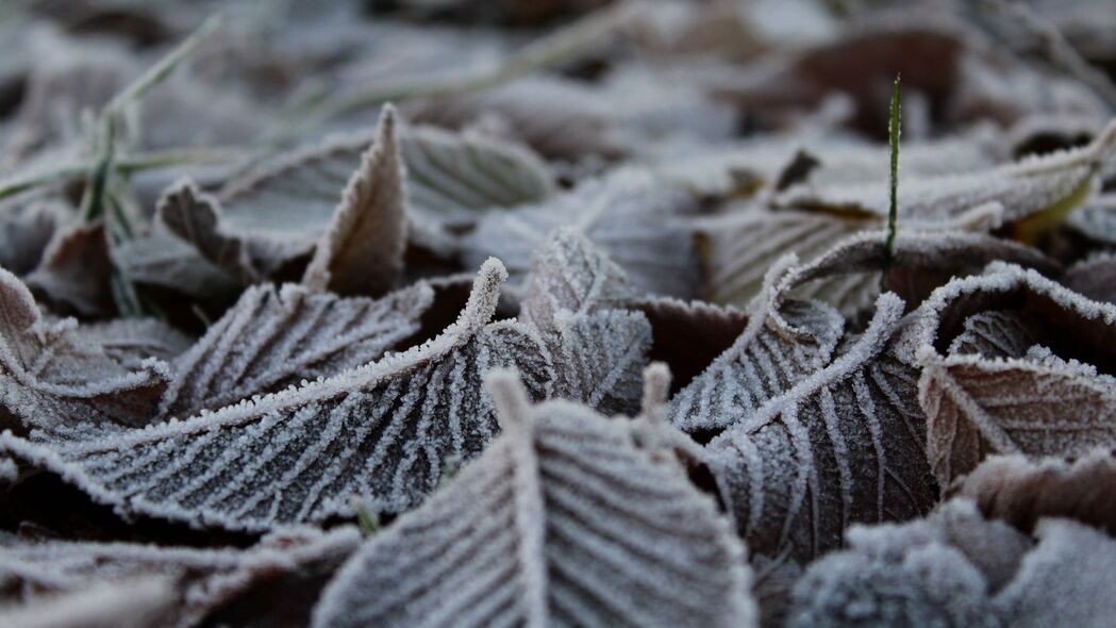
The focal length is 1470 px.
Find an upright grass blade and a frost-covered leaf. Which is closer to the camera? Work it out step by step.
Upright grass blade: at (893, 185), depth ≈ 21.3 cm
Frost-covered leaf: at (318, 184), depth ≈ 26.5 cm
Comparison: 21.3 < 26.5
Answer: upright grass blade
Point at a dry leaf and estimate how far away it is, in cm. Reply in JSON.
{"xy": [827, 450], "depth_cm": 19.3}
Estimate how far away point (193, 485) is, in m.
0.19
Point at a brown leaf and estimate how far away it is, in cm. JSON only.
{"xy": [365, 225], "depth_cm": 22.4}
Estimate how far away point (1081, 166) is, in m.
0.23
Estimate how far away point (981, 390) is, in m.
0.19
